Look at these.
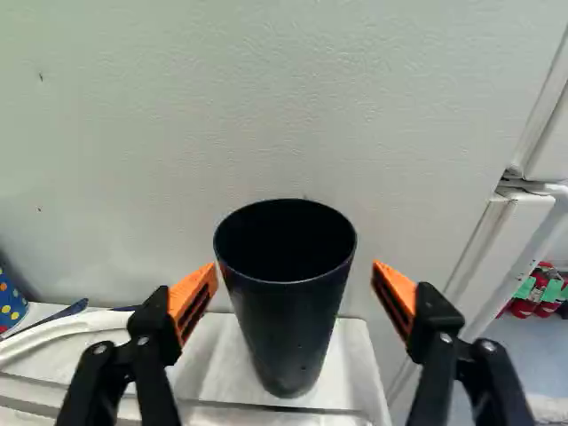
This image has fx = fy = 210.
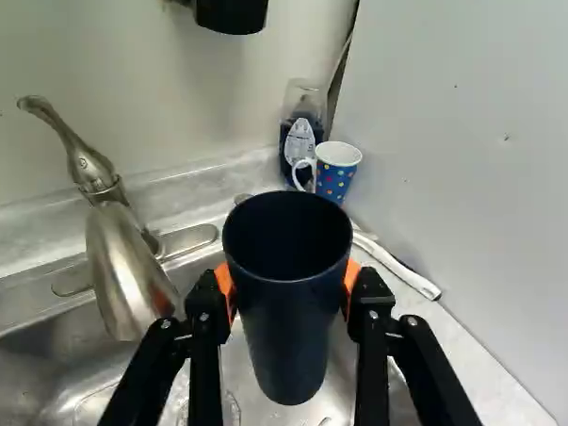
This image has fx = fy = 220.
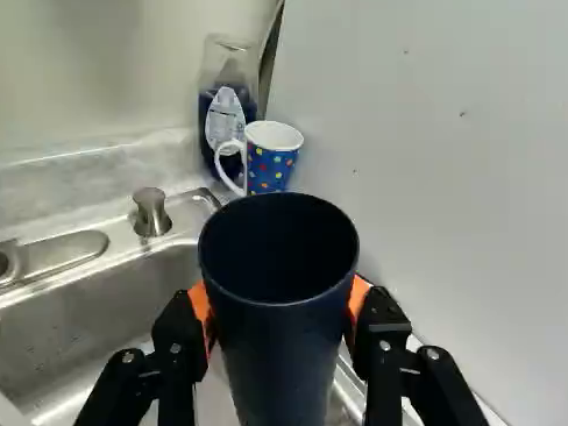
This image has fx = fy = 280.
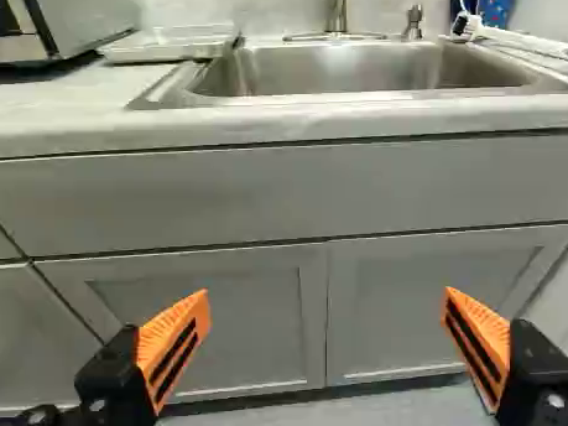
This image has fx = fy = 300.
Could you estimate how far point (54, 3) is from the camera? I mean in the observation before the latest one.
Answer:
29.0 cm
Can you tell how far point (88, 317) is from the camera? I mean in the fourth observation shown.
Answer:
57.3 cm
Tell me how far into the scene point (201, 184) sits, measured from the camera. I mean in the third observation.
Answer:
51.6 cm
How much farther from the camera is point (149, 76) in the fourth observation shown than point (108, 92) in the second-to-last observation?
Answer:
13.6 cm
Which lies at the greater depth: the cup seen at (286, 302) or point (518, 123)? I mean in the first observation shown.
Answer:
point (518, 123)
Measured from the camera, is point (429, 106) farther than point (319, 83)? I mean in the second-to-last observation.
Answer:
no
